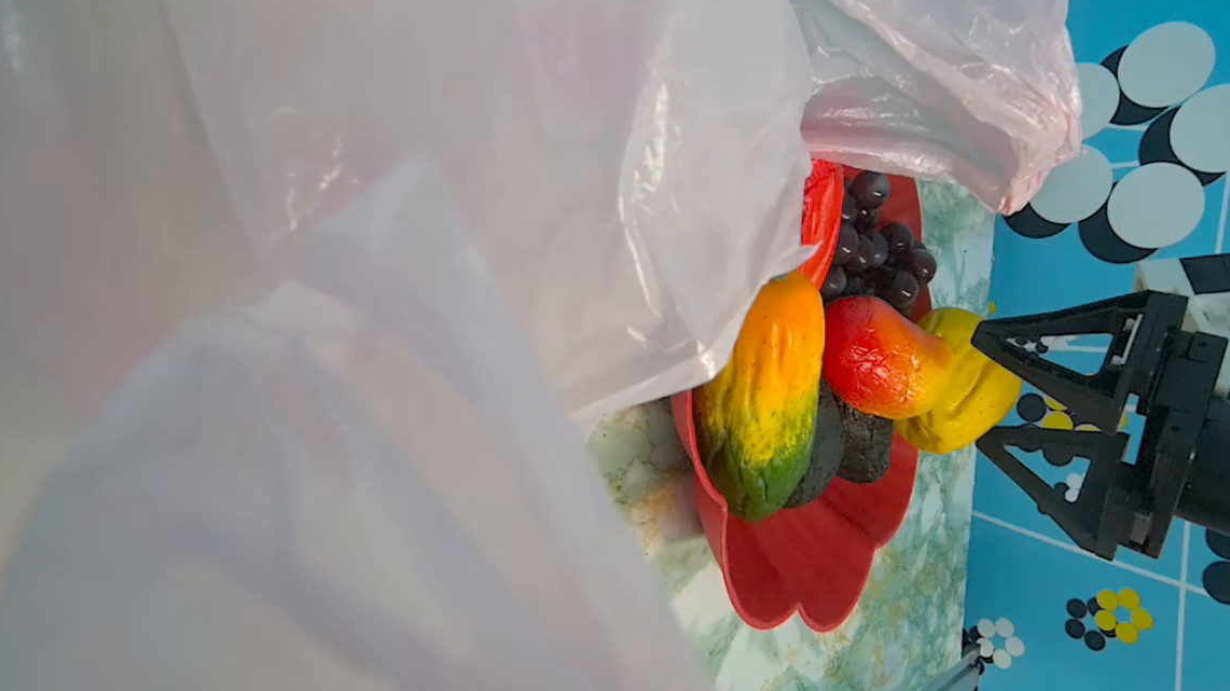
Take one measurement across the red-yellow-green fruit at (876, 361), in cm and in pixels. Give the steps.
Physical size: about 4.7 cm
Opposite edges: (848, 405), (905, 318)
Size in the image = sqrt((905 - 848)^2 + (405 - 318)^2) = 104 px
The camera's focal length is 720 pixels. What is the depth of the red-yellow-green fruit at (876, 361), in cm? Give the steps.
Depth = focal length * physical size / size in the image = 720 * 4.7 / 104 = 32.5 cm
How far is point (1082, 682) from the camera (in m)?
0.72
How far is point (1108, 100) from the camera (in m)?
0.75
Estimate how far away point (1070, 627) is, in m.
0.73
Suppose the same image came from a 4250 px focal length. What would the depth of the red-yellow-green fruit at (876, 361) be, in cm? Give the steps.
Depth = focal length * physical size / size in the image = 4250 * 4.7 / 104 = 192.1 cm
